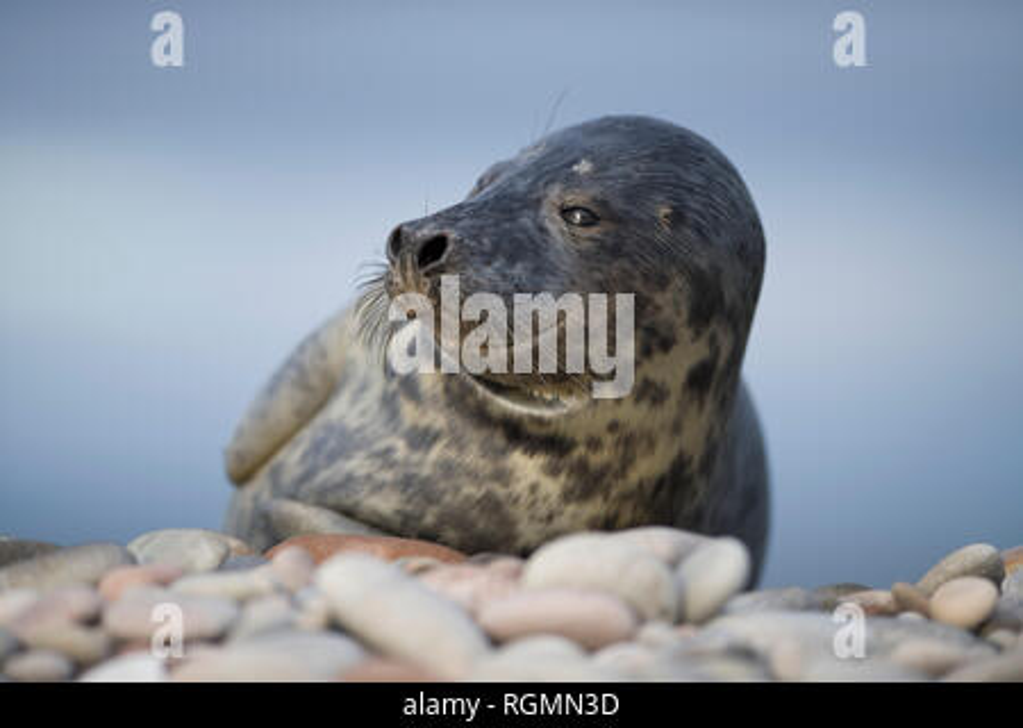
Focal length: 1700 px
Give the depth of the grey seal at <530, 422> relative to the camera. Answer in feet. approximately 4.9 feet
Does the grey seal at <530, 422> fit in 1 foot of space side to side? no
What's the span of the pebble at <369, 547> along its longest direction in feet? approximately 0.5 feet
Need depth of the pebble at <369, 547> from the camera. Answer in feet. approximately 4.6 feet
